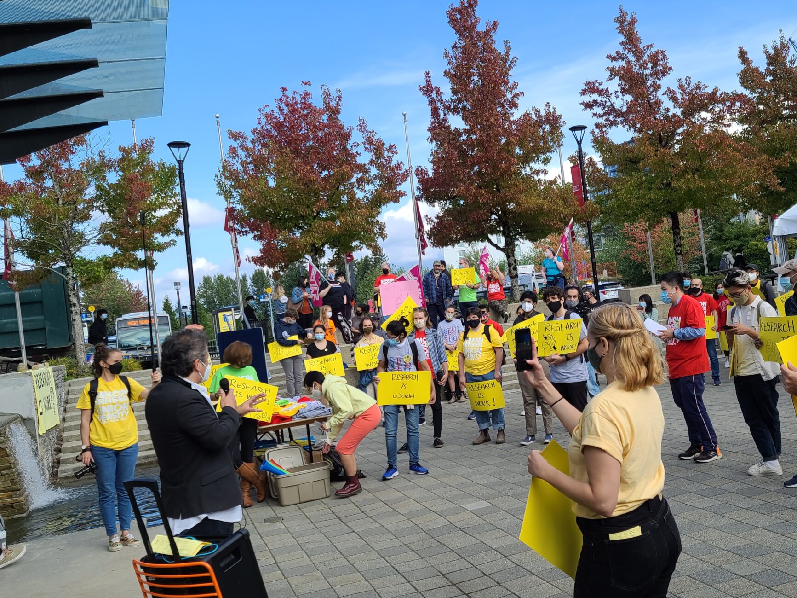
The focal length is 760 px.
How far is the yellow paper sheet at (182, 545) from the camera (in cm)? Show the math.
Edges: (150, 540), (211, 546)
Actual size ≈ 29.3 cm
Apparent size = √((211 − 150)² + (546 − 540)²) = 61 px
Depth = focal length × actual size / apparent size = 760 × 29.3 / 61 = 365.0 cm
